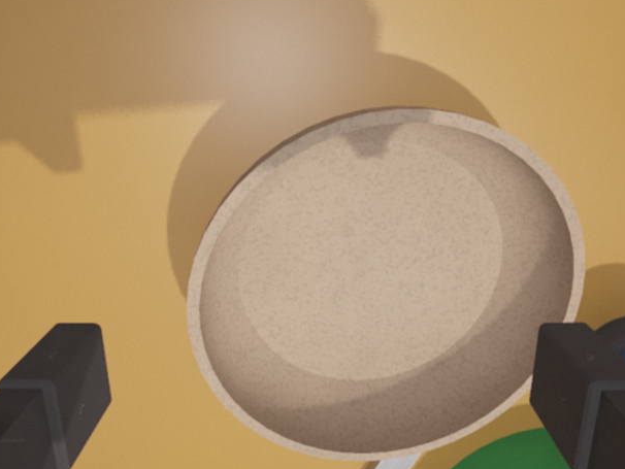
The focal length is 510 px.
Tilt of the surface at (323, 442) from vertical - 3 degrees
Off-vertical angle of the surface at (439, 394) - 28 degrees
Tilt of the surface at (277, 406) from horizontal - 72 degrees
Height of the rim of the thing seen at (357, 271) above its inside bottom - 26 millimetres
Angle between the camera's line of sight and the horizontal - 65 degrees
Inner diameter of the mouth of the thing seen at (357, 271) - 123 millimetres
